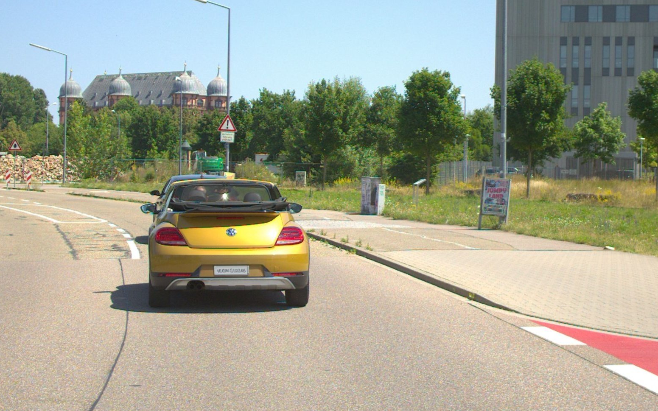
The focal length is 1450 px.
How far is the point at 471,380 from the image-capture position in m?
10.9

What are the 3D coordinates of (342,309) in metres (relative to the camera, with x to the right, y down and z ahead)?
(0.15, 1.16, 16.34)

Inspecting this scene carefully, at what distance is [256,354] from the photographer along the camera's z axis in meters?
12.4

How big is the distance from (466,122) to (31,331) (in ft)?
216

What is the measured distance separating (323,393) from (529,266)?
11702 mm

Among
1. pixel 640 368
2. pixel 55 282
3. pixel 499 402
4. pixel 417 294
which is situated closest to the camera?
pixel 499 402

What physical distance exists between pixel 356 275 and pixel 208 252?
20.3 ft

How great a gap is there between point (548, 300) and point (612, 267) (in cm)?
492

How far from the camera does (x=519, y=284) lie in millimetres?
18542

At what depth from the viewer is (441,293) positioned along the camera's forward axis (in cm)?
1835

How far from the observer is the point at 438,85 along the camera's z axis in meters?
79.0

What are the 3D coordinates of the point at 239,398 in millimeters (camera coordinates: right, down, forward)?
(-616, 1324, 10052)

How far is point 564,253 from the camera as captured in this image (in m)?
24.9

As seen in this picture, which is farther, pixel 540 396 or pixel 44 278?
pixel 44 278

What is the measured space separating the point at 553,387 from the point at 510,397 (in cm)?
60

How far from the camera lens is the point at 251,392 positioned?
1030 centimetres

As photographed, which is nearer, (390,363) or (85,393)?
(85,393)

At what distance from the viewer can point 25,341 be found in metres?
13.2

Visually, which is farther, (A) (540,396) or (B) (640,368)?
(B) (640,368)

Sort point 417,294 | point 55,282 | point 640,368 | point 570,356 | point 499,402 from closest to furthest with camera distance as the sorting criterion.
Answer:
point 499,402, point 640,368, point 570,356, point 417,294, point 55,282

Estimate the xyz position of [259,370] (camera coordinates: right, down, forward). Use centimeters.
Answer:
(-54, 128, 1138)

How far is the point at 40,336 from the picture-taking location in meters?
13.6

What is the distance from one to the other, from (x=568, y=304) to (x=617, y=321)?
148 cm
